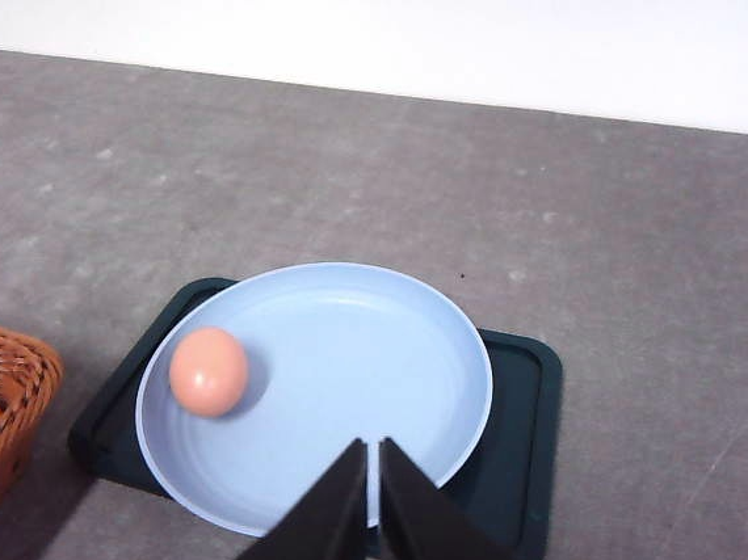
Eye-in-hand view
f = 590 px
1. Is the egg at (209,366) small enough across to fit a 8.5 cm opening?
Yes
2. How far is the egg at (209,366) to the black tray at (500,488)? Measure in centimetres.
It comes to 17.0 cm.
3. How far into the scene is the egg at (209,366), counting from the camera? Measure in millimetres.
It's roughly 325 mm from the lens.
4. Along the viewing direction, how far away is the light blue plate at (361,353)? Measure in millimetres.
Close to 375 mm.
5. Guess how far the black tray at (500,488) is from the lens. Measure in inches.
I'd say 12.4 in.
